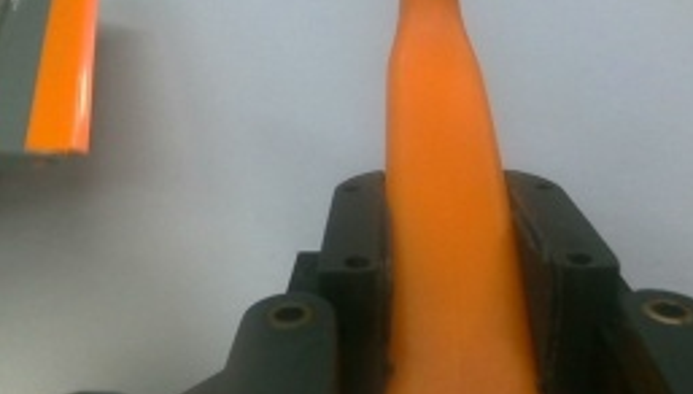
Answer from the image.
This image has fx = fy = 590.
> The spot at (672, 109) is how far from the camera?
roughly 23.9 cm
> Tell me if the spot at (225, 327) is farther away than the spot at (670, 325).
yes
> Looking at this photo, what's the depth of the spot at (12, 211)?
roughly 23.6 cm
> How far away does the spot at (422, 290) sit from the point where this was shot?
roughly 8.6 cm
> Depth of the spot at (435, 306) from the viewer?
roughly 8.4 cm
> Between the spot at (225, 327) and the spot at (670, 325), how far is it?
roughly 14.9 cm
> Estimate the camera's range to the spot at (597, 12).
roughly 29.4 cm
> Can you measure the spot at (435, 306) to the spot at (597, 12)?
roughly 26.6 cm
